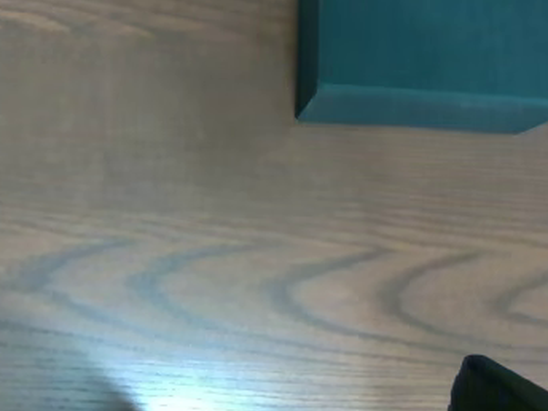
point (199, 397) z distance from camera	17 in
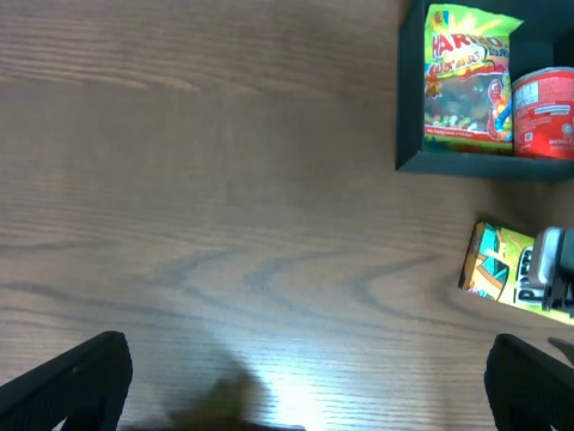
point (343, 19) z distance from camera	19 in
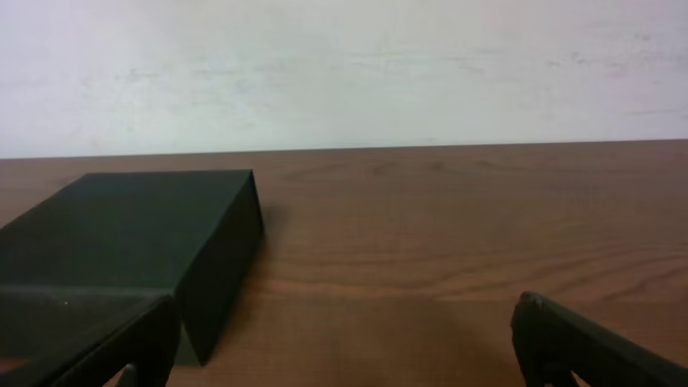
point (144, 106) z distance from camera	25 in
